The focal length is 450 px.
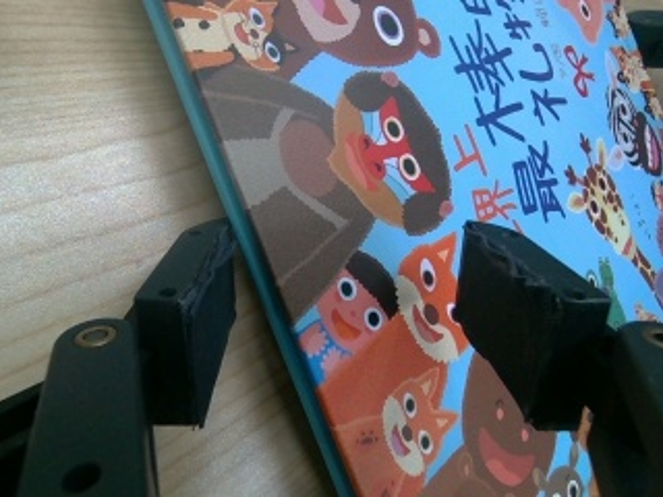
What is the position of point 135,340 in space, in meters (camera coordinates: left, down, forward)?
(0.028, 0.013, 0.062)

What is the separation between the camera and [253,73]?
0.094 meters

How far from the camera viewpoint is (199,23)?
0.093 meters

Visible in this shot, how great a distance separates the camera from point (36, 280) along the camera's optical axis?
8.4 cm

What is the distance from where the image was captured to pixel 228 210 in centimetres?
9.2

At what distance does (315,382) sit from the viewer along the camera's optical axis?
0.093 meters

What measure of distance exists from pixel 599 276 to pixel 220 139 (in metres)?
0.159

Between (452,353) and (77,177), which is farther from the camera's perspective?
(452,353)

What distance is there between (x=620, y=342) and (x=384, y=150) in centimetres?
6.7

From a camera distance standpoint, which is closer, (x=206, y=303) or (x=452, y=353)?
(x=206, y=303)

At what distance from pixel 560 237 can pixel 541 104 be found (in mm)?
51

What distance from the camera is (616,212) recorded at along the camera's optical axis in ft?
0.640

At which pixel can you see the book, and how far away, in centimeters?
(402, 156), 11.7 centimeters

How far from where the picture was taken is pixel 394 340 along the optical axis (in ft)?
0.349

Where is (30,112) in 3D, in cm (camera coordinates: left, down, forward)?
(6.3, -2.8, 8.9)

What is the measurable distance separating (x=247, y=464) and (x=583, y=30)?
0.784 ft

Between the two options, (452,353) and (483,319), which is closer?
(483,319)

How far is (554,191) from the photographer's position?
0.168 meters
